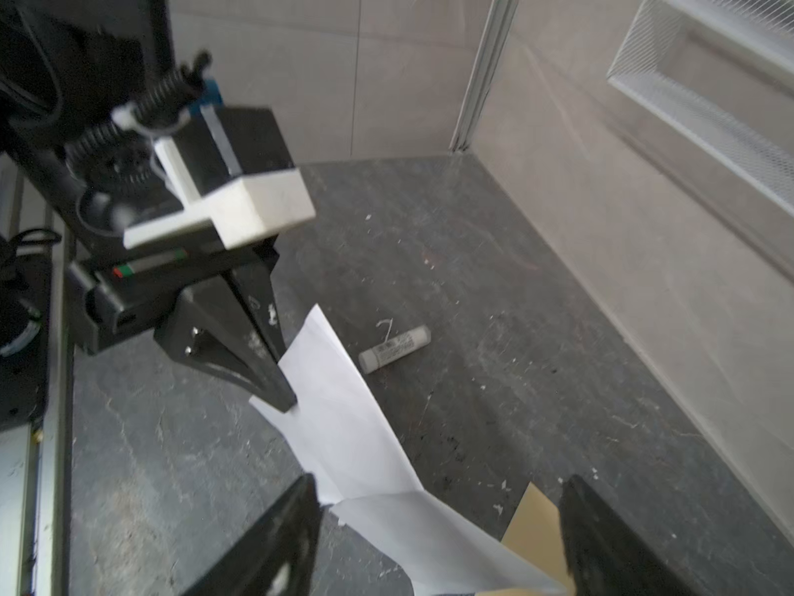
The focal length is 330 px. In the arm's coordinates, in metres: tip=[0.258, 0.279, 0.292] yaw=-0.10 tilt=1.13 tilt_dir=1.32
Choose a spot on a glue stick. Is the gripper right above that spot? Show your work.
Glue stick: at (408, 342)
Going straight down, the gripper lands at: (347, 543)
Offset right in the picture ≈ 0.043 m
Offset up in the picture ≈ 0.201 m
Picture right, in the arm's axes = (cos(yaw), sin(yaw)) = (cos(-0.10), sin(-0.10)) = (0.995, -0.100)
Picture up, in the arm's axes = (-sin(yaw), cos(yaw)) = (0.100, 0.995)
Move = offset right × picture right + offset up × picture up = 0.043 × (0.995, -0.100) + 0.201 × (0.100, 0.995) = (0.063, 0.196) m
Target = tip + move = (0.258, 0.279) + (0.063, 0.196) = (0.321, 0.475) m
Length of the move = √(0.063² + 0.196²) = 0.206 m
Lined up (within 0.02 m)? 0.206 ≥ 0.02, so no
